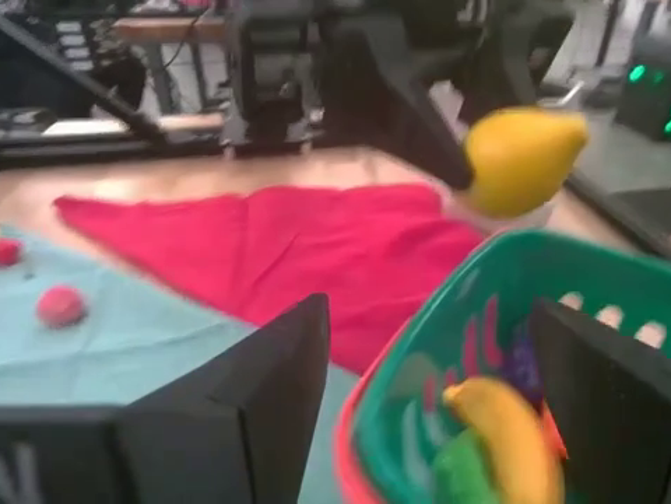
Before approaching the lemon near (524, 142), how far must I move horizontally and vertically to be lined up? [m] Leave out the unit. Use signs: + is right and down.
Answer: (+0.043, -0.033)
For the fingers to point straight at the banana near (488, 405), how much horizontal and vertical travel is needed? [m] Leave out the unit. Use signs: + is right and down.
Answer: (+0.049, +0.122)
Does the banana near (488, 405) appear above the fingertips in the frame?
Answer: no
